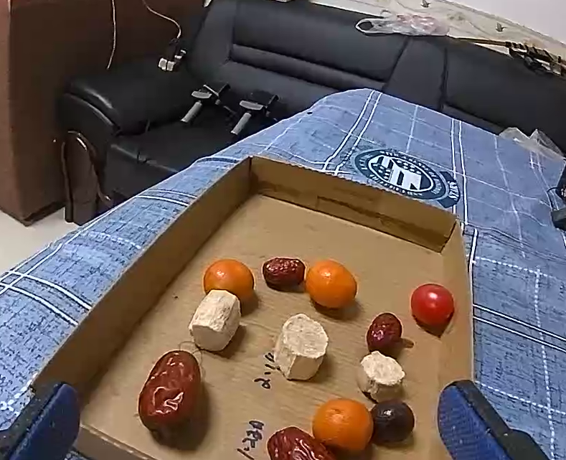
<question>How much farther than the point at (189,207) is the point at (159,102) from the camera? In centimeters, please. Leave out the unit.</question>
<answer>110.8</answer>
<question>camera to the point at (339,234) longer than camera to the point at (349,451)? Answer yes or no.</question>
<answer>Yes</answer>
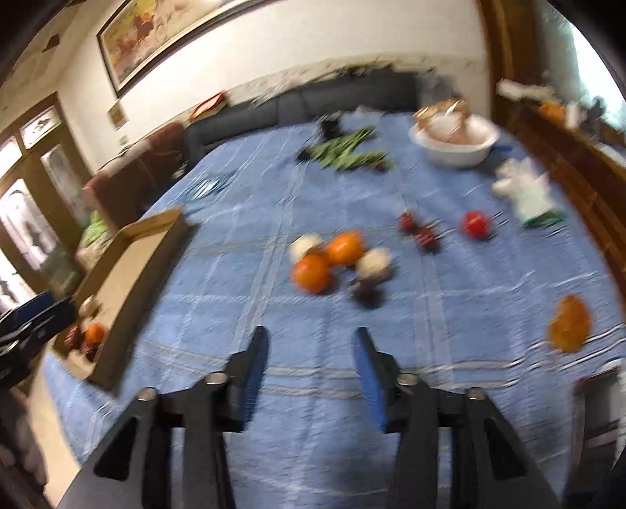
<question>How much farther than the point at (367,250) is the point at (123,159) from the camera? In centimeters, please. Leave out the unit.</question>
<answer>90.0</answer>
<question>camera to the point at (416,313) longer than camera to the point at (270,121)? Answer yes or no.</question>
<answer>No</answer>
